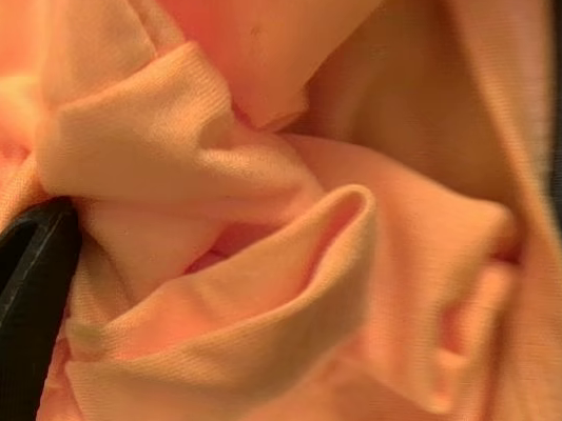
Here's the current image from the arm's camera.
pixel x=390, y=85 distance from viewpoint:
11.4cm
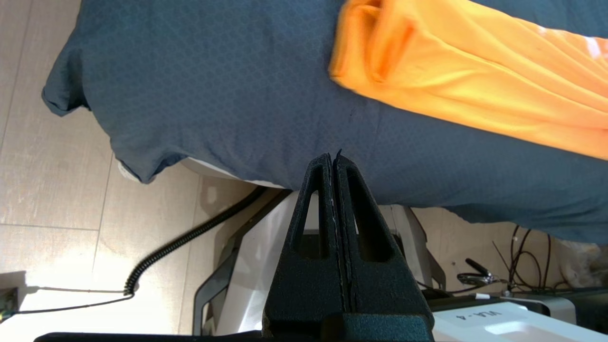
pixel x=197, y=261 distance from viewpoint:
80.0cm
